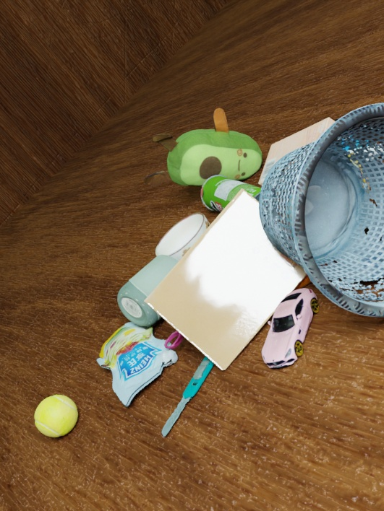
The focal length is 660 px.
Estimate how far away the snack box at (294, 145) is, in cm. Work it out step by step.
Endpoints: (258, 182), (334, 120)
True size ≈ 16.2 cm
Apparent size = √((334 − 258)² + (182 − 120)²) = 98 px
Distance from the camera = focal length × true size ÷ apparent size = 660 × 16.2 ÷ 98 = 109.1 cm
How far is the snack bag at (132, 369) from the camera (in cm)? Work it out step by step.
Endpoints: (112, 388), (165, 339)
True size ≈ 11.4 cm
Apparent size = √((165 − 112)² + (388 − 339)²) = 72 px
Distance from the camera = focal length × true size ÷ apparent size = 660 × 11.4 ÷ 72 = 104.5 cm
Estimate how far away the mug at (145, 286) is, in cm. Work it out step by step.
Endpoints: (161, 255), (138, 326)
True size ≈ 12.3 cm
Apparent size = √((161 − 138)² + (326 − 255)²) = 75 px
Distance from the camera = focal length × true size ÷ apparent size = 660 × 12.3 ÷ 75 = 108.2 cm
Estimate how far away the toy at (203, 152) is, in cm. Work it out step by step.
Endpoints: (145, 178), (261, 164)
True size ≈ 23.2 cm
Apparent size = √((261 − 145)² + (178 − 164)²) = 117 px
Distance from the camera = focal length × true size ÷ apparent size = 660 × 23.2 ÷ 117 = 130.9 cm
